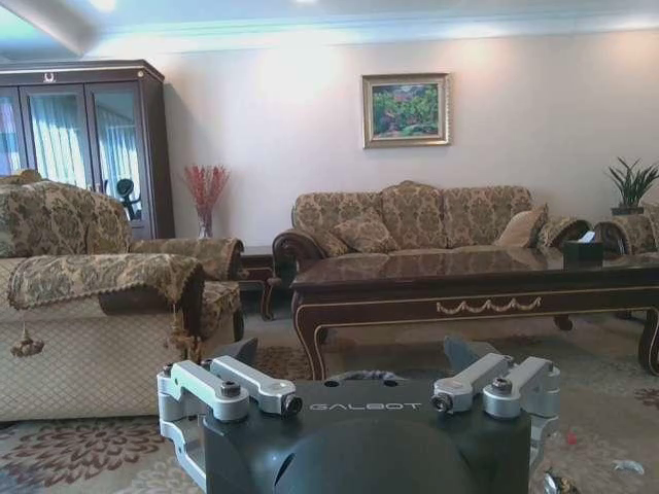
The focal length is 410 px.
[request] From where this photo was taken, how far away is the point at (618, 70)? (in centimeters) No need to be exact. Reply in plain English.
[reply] 379 centimetres or so.
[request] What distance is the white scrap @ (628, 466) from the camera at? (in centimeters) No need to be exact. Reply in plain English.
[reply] The depth is 123 centimetres.
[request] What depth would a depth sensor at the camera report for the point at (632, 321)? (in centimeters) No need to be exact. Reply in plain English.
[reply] I'd say 266 centimetres.
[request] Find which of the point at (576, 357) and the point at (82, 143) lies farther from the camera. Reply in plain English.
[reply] The more distant is the point at (82, 143).
